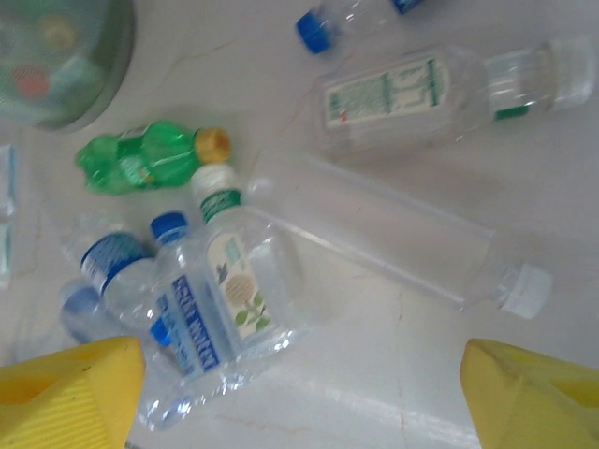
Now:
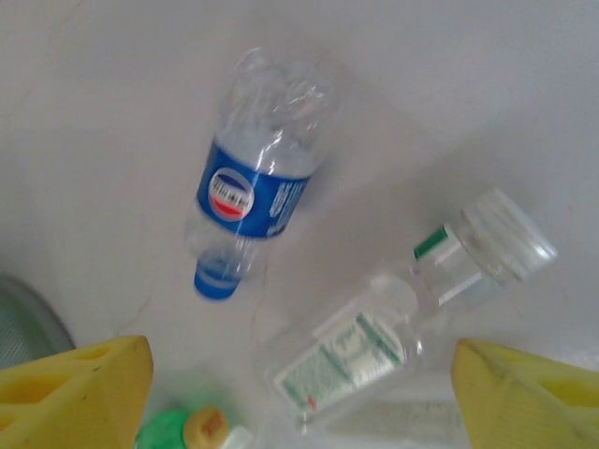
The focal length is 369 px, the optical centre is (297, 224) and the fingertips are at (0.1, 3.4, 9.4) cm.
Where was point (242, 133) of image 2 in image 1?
out of view
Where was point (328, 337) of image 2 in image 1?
[396, 68]
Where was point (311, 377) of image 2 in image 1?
[359, 95]
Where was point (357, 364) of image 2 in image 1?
[404, 95]
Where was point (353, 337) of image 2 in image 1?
[415, 74]
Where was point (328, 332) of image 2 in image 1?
[399, 66]
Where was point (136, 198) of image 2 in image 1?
out of view
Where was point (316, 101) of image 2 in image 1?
out of view
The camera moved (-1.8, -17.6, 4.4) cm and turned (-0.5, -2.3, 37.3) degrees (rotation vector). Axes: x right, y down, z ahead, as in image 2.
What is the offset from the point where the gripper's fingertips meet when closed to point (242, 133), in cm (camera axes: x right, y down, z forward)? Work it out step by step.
In image 1: out of view, so can't triangulate
Depth by eye ≈ 17.4 cm
Right of the camera = (x − centre x) × depth / focal length = (242 − 297) × 17.4 / 369 = -2.6 cm
Down from the camera = (y − centre y) × depth / focal length = (133 − 224) × 17.4 / 369 = -4.3 cm
Offset = (right, down, depth) − fingertips = (-2.6, -4.3, 17.4) − (0.1, 3.4, 9.4) = (-2.7, -7.7, 8.0) cm
Between the fingers? no
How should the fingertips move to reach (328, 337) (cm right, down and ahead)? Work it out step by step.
In image 1: (396, 68)
Lens distortion: small
Corrected for the turn = (396, 68) rotated by (0.5, 2.3, -37.3) degrees = (294, 30)
Parallax in y = 30 − 337 = -307 px
Pixels from centre = 30 − 224 = -194 px
Depth = (focal length × move down − pixels from centre × move ahead) / parallax = (369 × (-17.6) − (-194) × 4.4) / (-307) = (-6494.4 − (-853.6)) / (-307) = -5640.8 / (-307) = 18.4 cm
Right of the camera = (x − centre x) × depth / focal length = (328 − 297) × 18.4 / 369 = 1.5 cm
Down from the camera = (y − centre y) × depth / focal length = (337 − 224) × 18.4 / 369 = 5.6 cm
Offset = (right, down, depth) − fingertips = (1.5, 5.6, 18.4) − (0.1, 3.4, 9.4) = (1.4, 2.2, 9.0) cm
Between the fingers? no
